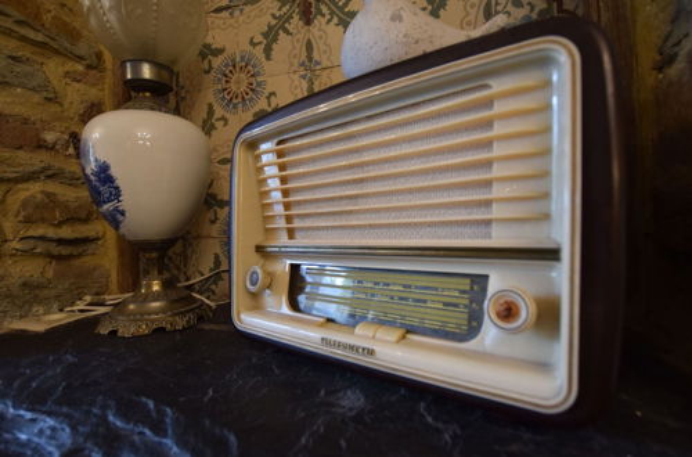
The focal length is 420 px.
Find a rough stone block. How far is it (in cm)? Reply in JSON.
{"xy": [58, 240], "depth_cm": 62.2}
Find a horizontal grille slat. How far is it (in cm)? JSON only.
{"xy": [415, 171], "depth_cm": 35.0}
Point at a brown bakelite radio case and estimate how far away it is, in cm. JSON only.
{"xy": [446, 220], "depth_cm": 33.9}
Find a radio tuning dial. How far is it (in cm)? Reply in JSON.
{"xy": [512, 310], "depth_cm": 29.7}
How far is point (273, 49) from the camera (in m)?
0.68
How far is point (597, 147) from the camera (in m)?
0.26
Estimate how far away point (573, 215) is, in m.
0.27
